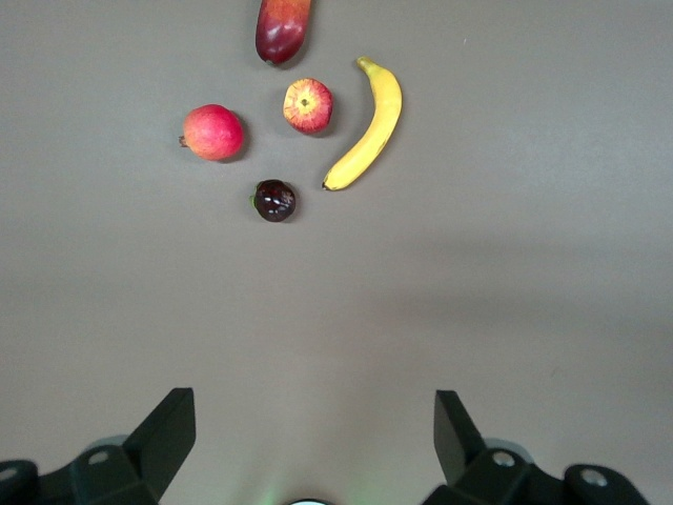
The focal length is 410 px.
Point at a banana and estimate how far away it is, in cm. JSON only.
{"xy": [386, 92], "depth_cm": 55.3}
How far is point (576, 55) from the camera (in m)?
0.573
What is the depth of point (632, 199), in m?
0.604
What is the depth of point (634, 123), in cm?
58.6
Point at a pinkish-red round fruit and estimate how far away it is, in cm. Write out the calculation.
Position in the image: (211, 128)
Opposite edges: (188, 116), (237, 149)
Apparent size = √((237 - 188)² + (149 - 116)²) = 59 px
Real size ≈ 7.6 cm
Distance from the camera = focal length × real size / apparent size = 410 × 7.6 / 59 = 52.8 cm
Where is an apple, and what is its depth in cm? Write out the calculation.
Position in the image: (307, 107)
Opposite edges: (303, 131), (313, 79)
Apparent size = √((313 - 303)² + (131 - 79)²) = 53 px
Real size ≈ 6.8 cm
Distance from the camera = focal length × real size / apparent size = 410 × 6.8 / 53 = 52.6 cm
